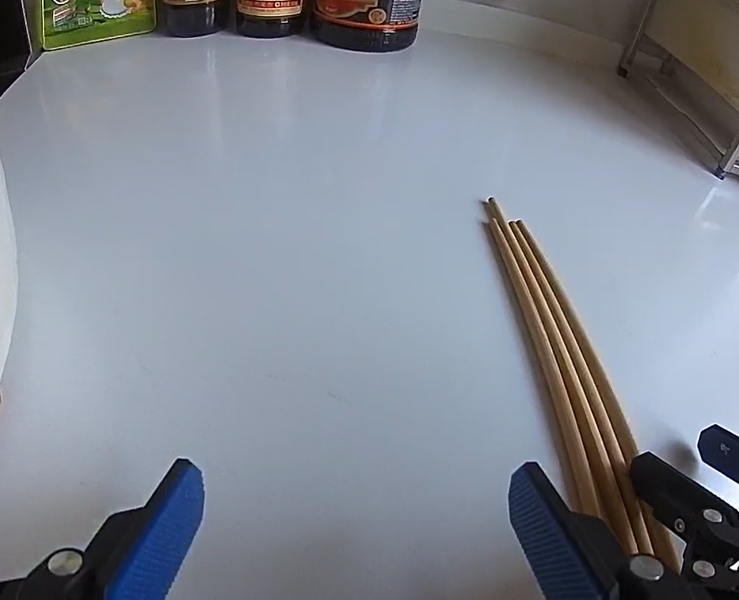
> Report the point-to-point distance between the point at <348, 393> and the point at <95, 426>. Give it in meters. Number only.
0.096
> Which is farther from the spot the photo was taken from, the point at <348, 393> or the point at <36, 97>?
point at <36, 97>
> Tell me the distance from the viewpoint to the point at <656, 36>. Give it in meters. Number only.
0.441
